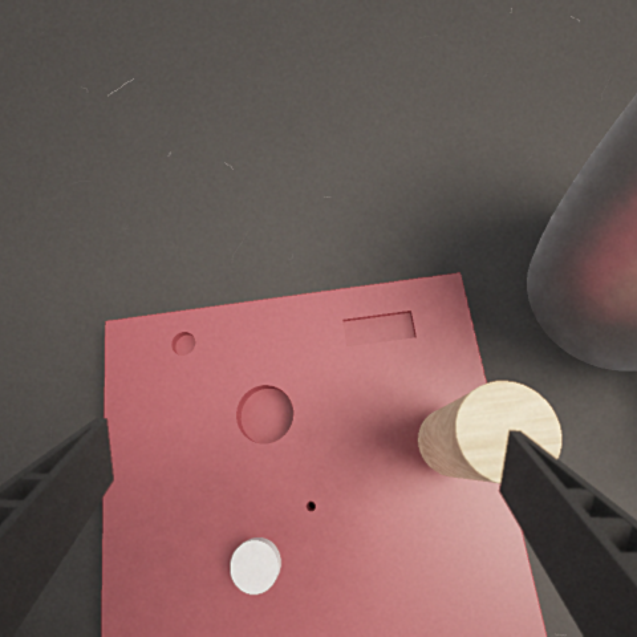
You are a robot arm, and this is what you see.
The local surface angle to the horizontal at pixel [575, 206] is 87°.
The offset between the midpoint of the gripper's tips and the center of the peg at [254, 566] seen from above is 1.8 inches.
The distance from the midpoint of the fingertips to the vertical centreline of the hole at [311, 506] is 0.8 inches.
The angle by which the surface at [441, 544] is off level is 0°.
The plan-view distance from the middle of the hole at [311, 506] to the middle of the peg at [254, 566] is 1.2 inches.
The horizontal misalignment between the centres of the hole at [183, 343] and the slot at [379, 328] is 3.5 inches.
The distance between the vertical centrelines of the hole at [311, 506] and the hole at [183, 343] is 3.6 inches.
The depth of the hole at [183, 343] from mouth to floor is 0.2 inches.
